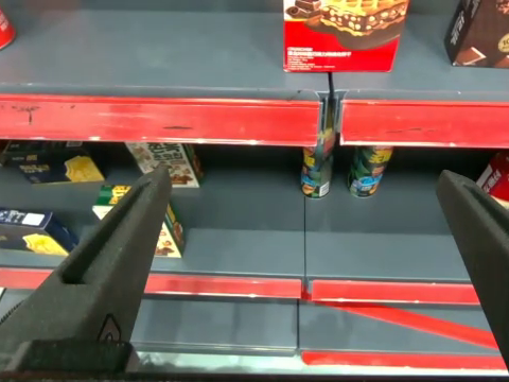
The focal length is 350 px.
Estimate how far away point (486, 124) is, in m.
0.337
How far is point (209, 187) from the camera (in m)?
0.762
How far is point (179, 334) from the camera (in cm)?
101.6
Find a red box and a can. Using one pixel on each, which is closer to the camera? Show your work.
Red box: at (343, 32), depth ≈ 30.4 cm
Can: at (371, 157), depth ≈ 66.3 cm
Depths: 30.4 < 66.3
Answer: red box
